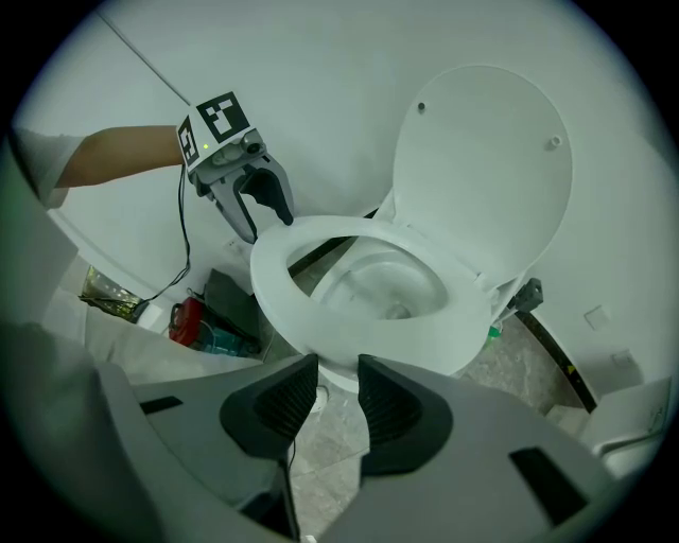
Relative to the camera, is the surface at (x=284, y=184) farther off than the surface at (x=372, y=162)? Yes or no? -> No.
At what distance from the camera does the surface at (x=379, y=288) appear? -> Depth: 0.529 metres.
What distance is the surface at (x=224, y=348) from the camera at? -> Around 0.725 metres.
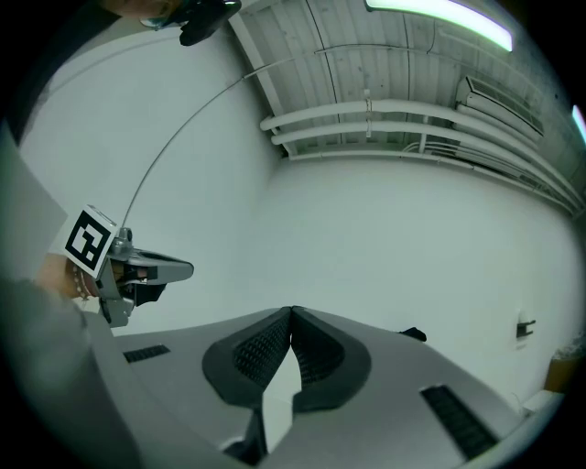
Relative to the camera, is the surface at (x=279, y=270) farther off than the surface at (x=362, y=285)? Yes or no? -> Yes.
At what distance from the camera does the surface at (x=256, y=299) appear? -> Depth: 0.841 metres.
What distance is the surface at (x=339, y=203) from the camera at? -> Around 1.037 metres.
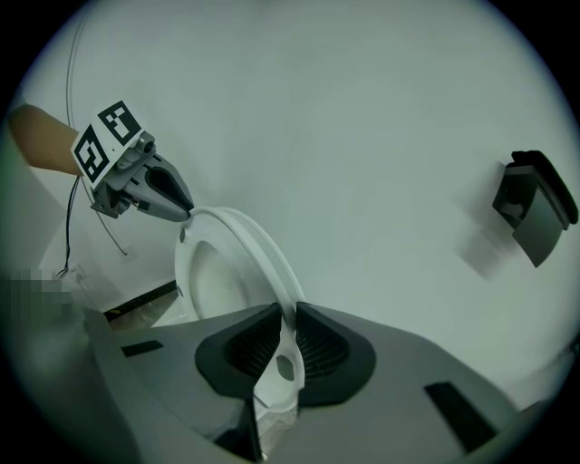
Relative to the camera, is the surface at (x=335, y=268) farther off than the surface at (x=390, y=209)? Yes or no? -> Yes.
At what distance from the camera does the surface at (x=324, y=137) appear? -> Depth: 0.270 metres.
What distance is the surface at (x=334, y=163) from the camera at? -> Around 0.272 metres.
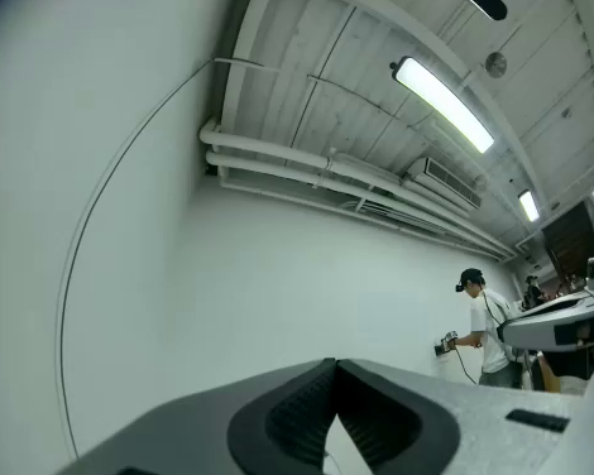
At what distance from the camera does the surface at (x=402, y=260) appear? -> Depth: 2.003 metres.
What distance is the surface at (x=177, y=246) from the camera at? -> Around 1.299 metres.
